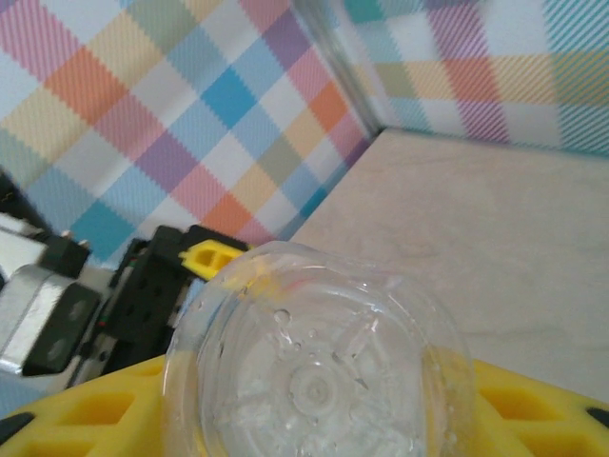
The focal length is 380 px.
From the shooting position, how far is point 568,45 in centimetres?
48.3

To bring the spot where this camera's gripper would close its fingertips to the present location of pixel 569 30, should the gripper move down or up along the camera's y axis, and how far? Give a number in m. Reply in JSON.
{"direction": "up", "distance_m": 0.286}

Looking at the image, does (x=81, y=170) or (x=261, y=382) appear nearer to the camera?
(x=261, y=382)

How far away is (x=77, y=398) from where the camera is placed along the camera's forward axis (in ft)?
0.23

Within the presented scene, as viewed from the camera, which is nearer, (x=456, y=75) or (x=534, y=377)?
(x=534, y=377)

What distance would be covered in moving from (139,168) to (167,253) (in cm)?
52.6

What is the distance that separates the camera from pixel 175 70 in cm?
66.3

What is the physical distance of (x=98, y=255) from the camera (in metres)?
0.69

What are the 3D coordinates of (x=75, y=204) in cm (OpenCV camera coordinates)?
(-38.6, -4.4, 63.9)

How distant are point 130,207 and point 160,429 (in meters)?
0.69

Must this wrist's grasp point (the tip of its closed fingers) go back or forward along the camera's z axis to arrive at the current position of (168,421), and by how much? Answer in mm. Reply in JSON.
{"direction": "back", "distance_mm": 22}

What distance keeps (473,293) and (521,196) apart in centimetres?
18.5

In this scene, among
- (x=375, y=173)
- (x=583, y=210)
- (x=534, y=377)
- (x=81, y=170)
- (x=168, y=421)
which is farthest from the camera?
(x=375, y=173)

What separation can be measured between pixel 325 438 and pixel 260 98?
30.22 inches

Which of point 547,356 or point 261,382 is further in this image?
point 547,356

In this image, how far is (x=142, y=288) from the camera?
21.8cm

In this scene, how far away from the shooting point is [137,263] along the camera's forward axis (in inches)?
8.65

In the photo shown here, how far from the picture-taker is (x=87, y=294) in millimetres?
169

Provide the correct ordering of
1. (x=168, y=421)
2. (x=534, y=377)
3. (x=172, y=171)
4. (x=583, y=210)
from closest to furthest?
1. (x=168, y=421)
2. (x=534, y=377)
3. (x=583, y=210)
4. (x=172, y=171)

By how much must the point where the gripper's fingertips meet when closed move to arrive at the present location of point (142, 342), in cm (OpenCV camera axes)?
(-9.7, 3.3, 13.2)

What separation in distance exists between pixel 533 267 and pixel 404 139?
42.2 cm

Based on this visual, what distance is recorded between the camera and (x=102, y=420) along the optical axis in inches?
2.82

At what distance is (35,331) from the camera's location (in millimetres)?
148

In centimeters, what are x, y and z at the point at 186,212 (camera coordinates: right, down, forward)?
(-23.0, -3.4, 75.4)

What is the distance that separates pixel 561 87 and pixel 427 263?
0.32m

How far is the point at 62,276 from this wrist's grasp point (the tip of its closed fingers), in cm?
12.3

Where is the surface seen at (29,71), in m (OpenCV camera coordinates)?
(-0.404, -0.236, 0.553)
